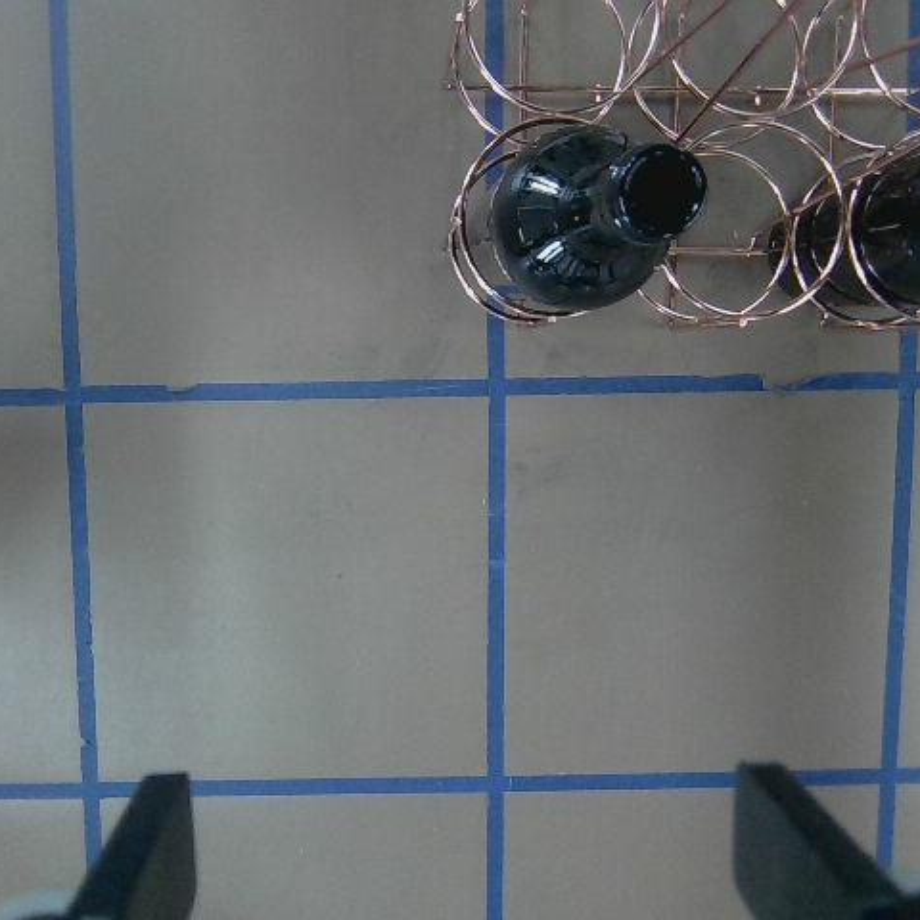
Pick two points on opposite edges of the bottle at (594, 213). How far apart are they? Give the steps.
Physical size ≈ 6.8 cm
Edge pixels: (570, 308), (615, 133)
Size in the image = sqrt((615 - 570)^2 + (308 - 133)^2) = 181 px
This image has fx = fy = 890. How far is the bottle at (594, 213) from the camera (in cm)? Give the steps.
Distance = focal length * physical size / size in the image = 890 * 6.8 / 181 = 33.4 cm
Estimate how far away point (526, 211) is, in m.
0.340
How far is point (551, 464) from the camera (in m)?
0.519
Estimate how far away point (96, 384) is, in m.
0.515
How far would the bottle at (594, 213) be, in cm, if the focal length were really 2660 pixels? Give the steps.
Distance = focal length * physical size / size in the image = 2660 * 6.8 / 181 = 99.9 cm
